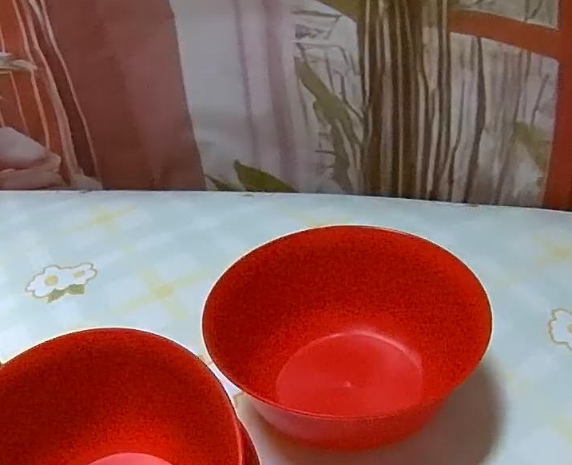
Tell me the distance from the viewpoint to the printed backdrop near <146, 9>. I need it in centimeters.
Answer: 44.0
depth from camera for pixel <125, 231>
I need it in centimeters.
Answer: 40.0
For the log: distance between the printed backdrop near <146, 9> and pixel <563, 347>? I need it in centimeters.
Answer: 37.3
Who is nearer to the camera, pixel <563, 347> or pixel <312, 204>?
Answer: pixel <563, 347>
What's the z-distance of pixel <62, 59> from the camera? I need it in centimeters.
Answer: 48.1
So how far away from us is pixel <396, 363> in this picture? I need it in centimeters.
Answer: 26.9
Estimate how far from the lens pixel <441, 455> is. I need it in centimeters.
Answer: 22.9
Say the depth of pixel <148, 380>. I need it in centimeters.
Answer: 17.6
